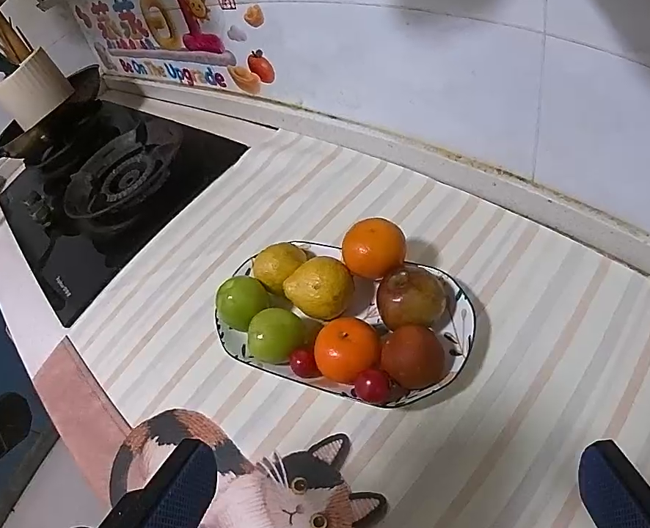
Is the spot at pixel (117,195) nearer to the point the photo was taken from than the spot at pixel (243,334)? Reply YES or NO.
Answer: NO
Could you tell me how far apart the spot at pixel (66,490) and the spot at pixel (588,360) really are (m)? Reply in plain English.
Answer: About 1.64 meters apart.
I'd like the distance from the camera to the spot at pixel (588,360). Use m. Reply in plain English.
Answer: That's 0.37 meters.
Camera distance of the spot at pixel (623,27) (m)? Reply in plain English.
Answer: Somewhere near 0.27 meters.
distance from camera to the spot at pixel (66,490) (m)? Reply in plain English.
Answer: It's 1.27 meters away.
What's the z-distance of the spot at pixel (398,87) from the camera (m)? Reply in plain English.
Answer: Close to 0.52 meters.
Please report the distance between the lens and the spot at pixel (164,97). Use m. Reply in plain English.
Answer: Roughly 0.96 meters from the viewpoint.
